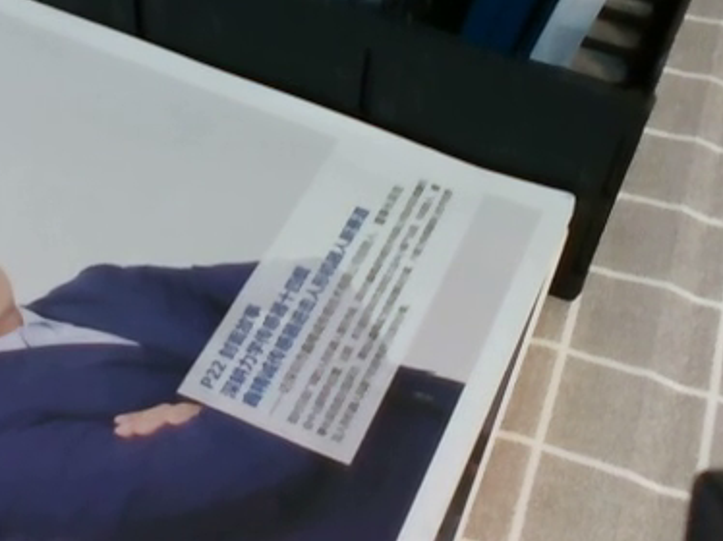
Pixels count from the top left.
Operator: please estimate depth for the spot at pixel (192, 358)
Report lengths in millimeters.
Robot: 326
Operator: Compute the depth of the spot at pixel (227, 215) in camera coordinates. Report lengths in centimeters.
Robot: 35.9
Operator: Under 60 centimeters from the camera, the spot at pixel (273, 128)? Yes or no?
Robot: yes
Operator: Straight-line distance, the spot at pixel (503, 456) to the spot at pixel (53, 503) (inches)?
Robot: 5.6
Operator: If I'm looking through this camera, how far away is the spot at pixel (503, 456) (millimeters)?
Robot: 366
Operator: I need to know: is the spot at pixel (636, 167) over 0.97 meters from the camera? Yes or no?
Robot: no
